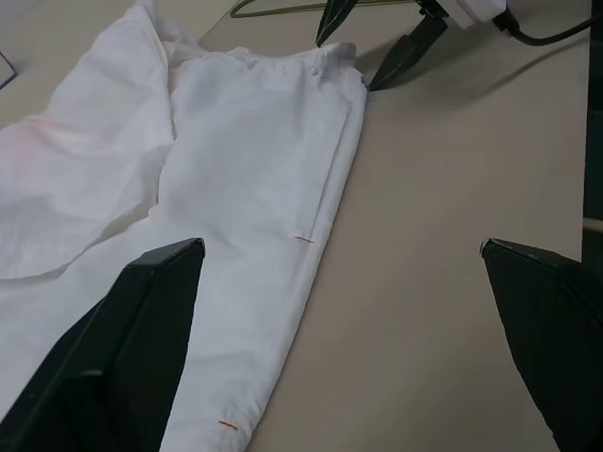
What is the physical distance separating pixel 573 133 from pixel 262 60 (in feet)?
0.803

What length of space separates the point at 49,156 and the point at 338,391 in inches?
11.30

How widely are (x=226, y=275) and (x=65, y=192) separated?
161 mm

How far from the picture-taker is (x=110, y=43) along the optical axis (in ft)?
1.203

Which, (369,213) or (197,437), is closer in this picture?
(197,437)

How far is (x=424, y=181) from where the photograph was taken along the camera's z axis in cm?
26.0

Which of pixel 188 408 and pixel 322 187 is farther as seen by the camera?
pixel 322 187

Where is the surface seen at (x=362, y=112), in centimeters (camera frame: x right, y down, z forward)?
(4.5, -8.4, 31.0)

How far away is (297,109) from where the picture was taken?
31.6 cm

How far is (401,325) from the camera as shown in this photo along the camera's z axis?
0.202 m

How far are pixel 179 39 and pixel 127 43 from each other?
70mm

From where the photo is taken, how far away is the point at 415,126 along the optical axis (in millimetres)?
297

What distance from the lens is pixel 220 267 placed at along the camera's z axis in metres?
0.240

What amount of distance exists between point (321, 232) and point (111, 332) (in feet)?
0.610

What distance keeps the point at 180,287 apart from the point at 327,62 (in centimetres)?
30.5

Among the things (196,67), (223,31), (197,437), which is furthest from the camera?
(223,31)

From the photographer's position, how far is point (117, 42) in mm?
366

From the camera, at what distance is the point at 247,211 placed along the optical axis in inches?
10.32

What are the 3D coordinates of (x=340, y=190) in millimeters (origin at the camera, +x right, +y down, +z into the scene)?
(24, -22, 263)

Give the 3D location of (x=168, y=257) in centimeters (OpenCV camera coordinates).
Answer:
(-2.6, 0.6, 8.2)

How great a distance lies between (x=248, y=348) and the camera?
20.6 centimetres

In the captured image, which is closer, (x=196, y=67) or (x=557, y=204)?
(x=557, y=204)

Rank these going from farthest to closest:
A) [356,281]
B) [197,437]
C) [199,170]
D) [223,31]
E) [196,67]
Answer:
[223,31] > [196,67] > [199,170] > [356,281] > [197,437]
